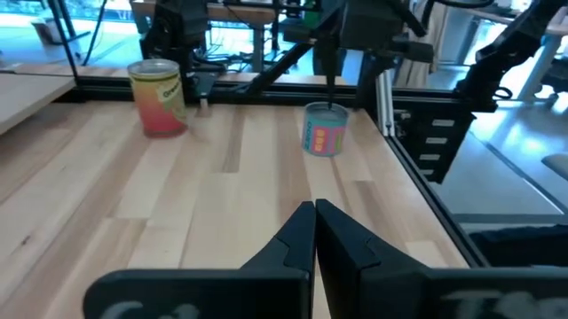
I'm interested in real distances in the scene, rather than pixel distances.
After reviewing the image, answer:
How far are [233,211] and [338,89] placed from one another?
15.14 inches

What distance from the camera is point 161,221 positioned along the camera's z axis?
0.980 ft

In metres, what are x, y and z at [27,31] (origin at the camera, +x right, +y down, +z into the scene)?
(-3.099, -1.566, 3.403)

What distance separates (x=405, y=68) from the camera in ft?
5.873

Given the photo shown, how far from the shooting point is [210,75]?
57.1cm

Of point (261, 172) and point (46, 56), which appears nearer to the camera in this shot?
point (261, 172)

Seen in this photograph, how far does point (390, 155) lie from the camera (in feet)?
1.418

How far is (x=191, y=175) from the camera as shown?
0.364 meters

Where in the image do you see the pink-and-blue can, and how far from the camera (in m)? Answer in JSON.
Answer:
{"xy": [326, 129], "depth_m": 0.394}

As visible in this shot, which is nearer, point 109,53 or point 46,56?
point 46,56

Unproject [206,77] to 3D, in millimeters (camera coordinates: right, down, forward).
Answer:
(-158, -167, 562)

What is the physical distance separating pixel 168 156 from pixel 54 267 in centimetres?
18.1

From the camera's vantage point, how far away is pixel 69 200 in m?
0.314

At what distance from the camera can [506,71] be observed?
0.553 meters

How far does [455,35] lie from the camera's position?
11.643 ft

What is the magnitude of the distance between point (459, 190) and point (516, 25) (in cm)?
145.0

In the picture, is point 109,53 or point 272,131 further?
point 109,53

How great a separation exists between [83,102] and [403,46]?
531mm
